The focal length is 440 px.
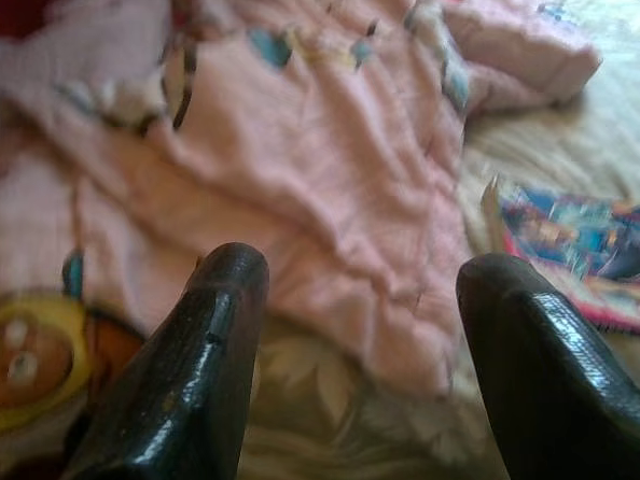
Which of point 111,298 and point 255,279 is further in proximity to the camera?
point 111,298

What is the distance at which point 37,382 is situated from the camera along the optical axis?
23.4 cm

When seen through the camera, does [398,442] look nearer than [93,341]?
No

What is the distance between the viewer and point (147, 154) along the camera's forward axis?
1.004 ft

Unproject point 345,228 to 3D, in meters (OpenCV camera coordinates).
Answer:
(0.017, -0.008, 0.300)

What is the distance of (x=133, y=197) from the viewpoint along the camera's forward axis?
29.3cm

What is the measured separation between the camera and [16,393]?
0.762 ft

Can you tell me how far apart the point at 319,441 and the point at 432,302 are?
13.4cm

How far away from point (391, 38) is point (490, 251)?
0.258m

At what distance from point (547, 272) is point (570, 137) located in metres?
0.254

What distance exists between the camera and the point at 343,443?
0.316 meters

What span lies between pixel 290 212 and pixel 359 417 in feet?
0.495

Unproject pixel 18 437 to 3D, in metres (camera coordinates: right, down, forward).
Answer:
(-0.170, 0.112, 0.246)

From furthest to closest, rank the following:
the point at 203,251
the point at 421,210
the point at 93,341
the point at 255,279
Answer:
1. the point at 421,210
2. the point at 203,251
3. the point at 93,341
4. the point at 255,279

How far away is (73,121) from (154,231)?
0.349 feet

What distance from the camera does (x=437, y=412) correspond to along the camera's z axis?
0.297 metres

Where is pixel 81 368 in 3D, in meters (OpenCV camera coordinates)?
(-0.133, 0.072, 0.242)

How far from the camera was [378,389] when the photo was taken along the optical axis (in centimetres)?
28.6

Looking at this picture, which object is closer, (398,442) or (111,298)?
(111,298)

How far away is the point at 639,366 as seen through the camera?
304mm

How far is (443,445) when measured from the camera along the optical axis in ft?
1.014

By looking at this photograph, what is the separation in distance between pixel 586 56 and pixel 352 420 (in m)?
0.520

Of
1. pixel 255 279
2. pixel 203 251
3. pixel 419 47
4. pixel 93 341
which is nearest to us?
pixel 255 279
